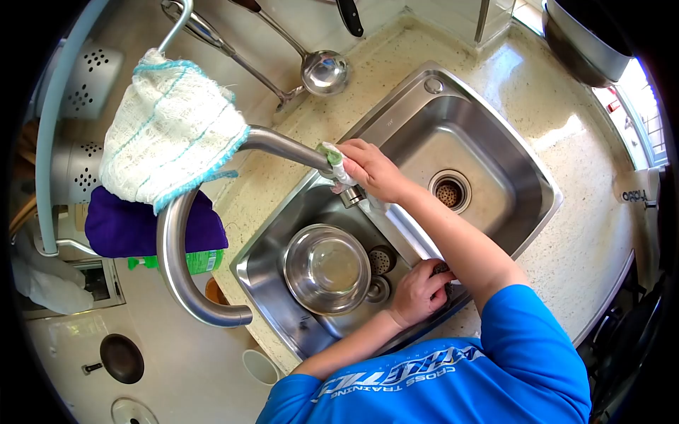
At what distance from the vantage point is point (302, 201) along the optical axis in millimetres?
554

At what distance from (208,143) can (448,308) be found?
40.8 cm

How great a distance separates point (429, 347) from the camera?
22.9 cm

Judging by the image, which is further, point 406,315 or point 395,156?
point 395,156

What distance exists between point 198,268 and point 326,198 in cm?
36.9

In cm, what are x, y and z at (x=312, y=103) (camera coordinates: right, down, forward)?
(-6.5, -24.7, 41.5)

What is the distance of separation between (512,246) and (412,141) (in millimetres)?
337

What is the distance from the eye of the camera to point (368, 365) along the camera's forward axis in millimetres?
249

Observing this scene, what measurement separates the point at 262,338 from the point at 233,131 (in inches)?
21.18

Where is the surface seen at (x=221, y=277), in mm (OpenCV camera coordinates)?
(-332, 161, 519)

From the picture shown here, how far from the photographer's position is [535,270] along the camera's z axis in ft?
0.920

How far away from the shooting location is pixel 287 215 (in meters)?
0.568

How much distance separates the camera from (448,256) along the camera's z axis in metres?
0.282

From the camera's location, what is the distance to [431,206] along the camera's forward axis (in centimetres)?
28.4

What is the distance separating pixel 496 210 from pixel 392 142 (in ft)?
0.972

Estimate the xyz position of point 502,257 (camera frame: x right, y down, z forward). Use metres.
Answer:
(0.215, 0.051, 0.231)

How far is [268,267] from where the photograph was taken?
57.7 centimetres

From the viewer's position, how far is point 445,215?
278 millimetres

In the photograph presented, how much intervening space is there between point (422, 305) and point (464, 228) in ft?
0.452
